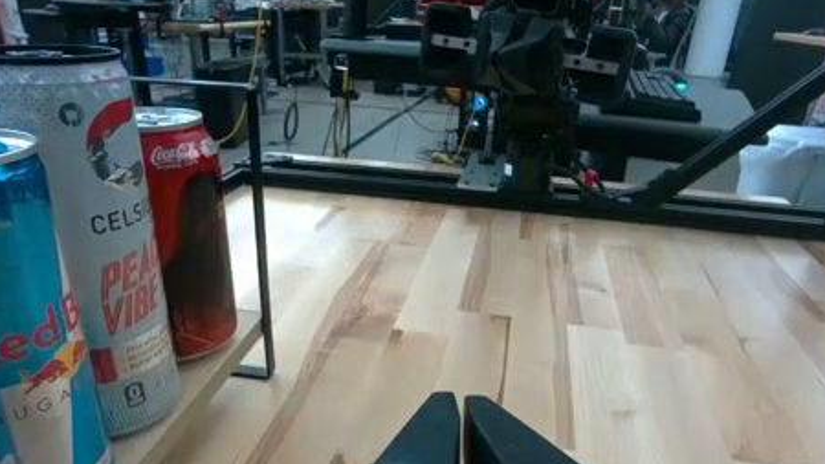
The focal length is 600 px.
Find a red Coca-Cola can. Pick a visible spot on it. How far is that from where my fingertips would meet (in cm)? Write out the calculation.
Where the fingertips would meet: at (461, 419), depth: about 11.0 cm
Red Coca-Cola can: at (184, 169), depth: about 27.2 cm
Ahead = object depth - fingertip depth = 27.2 - 11.0 = 16.2 cm
Right of the fingertips: about -11.2 cm
Down from the fingertips: about -8.6 cm
Straight-line distance = sqrt(ahead^2 + right^2 + down^2) = sqrt(16.2^2 + (-11.2)^2 + (-8.6)^2) = 21.5 cm
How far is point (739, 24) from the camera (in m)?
3.489
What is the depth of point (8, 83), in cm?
19.0
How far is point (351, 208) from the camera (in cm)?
70.9
